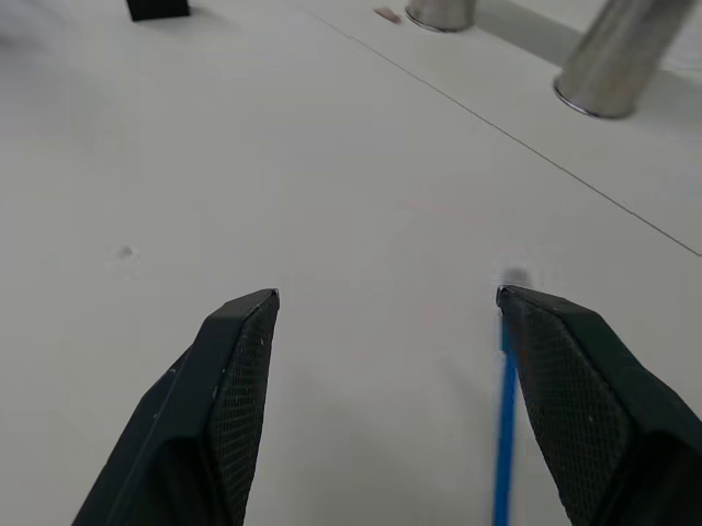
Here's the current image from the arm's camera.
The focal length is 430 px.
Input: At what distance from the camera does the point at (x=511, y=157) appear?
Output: 26.3 cm
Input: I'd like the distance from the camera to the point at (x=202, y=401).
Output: 6.2 cm
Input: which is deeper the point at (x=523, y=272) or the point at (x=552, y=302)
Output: the point at (x=523, y=272)
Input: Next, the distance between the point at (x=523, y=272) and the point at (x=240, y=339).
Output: 16.6 cm
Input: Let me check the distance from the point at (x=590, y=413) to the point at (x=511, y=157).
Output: 22.6 cm
